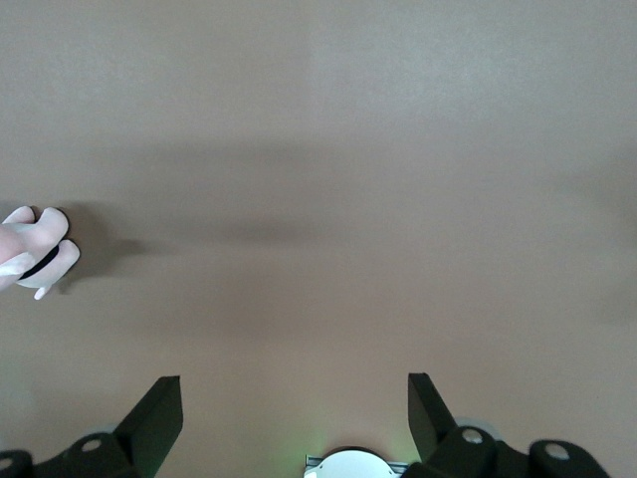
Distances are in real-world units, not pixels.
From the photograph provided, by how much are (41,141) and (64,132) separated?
0.040 meters

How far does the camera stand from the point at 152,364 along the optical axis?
0.665 meters

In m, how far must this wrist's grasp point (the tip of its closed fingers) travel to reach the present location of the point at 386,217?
0.404

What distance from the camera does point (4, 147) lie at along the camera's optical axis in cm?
55.3

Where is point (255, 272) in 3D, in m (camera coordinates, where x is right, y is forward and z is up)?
(-0.100, 0.589, -0.048)

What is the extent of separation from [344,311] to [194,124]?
0.347 meters

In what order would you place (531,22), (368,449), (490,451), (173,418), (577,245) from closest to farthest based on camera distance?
(490,451), (173,418), (531,22), (577,245), (368,449)

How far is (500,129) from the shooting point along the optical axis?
492 mm

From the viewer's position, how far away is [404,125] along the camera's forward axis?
1.641ft

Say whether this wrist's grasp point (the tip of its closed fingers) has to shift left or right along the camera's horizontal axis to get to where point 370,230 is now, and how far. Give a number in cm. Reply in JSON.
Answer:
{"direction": "right", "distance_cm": 8.2}

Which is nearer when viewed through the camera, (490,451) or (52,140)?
(490,451)

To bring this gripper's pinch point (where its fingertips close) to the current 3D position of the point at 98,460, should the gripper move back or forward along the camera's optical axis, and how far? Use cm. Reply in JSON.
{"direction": "back", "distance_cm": 6.7}

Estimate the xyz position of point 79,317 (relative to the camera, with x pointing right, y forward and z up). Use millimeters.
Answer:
(-407, 643, -129)

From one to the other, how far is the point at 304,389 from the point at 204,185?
1.234 ft

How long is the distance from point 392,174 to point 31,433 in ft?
2.750

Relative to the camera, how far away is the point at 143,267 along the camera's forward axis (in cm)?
60.2

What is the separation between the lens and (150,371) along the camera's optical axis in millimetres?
670

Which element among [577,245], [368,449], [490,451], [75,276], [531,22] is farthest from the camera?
[368,449]

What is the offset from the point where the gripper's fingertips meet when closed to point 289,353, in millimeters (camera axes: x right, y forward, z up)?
(-42, 470, -125)

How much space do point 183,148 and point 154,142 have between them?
1.64 inches

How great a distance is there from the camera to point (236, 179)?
1.782 ft

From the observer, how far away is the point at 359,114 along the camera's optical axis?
0.500m

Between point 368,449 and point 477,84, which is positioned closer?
point 477,84

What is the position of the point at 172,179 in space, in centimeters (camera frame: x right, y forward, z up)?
(-21.2, 55.0, 8.7)

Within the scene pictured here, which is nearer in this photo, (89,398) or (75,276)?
(75,276)

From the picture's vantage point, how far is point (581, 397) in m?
0.617

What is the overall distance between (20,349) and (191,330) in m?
0.324
